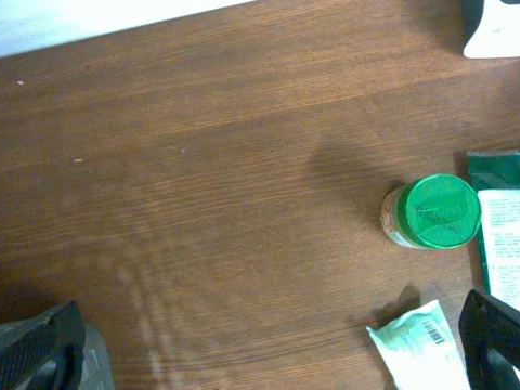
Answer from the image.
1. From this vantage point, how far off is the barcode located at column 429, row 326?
0.346 m.
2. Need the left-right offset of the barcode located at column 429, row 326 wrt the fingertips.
Right: 0.165 m.
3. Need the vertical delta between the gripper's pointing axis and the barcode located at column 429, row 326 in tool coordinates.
Down: 0.197 m.
